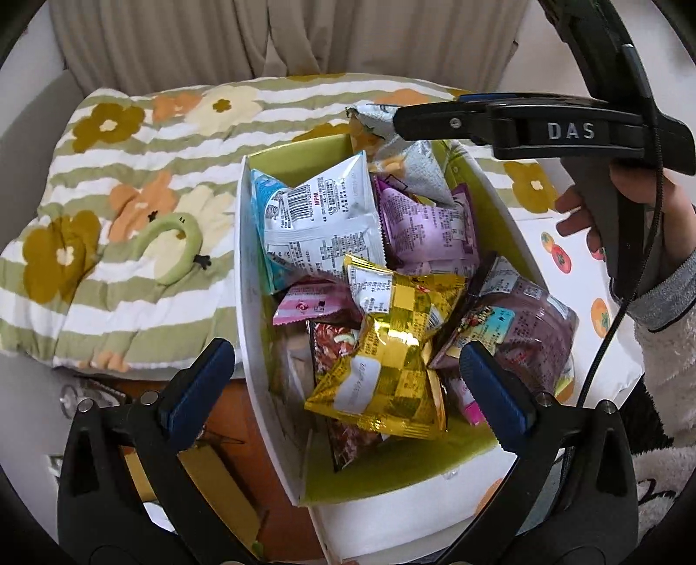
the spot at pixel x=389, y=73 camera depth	105.8 centimetres
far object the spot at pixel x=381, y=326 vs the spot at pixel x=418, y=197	the spot at pixel x=418, y=197
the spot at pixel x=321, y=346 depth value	20.0 centimetres
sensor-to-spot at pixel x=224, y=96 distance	73.5 centimetres
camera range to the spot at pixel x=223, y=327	43.8 centimetres
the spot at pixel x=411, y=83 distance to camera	95.2 centimetres
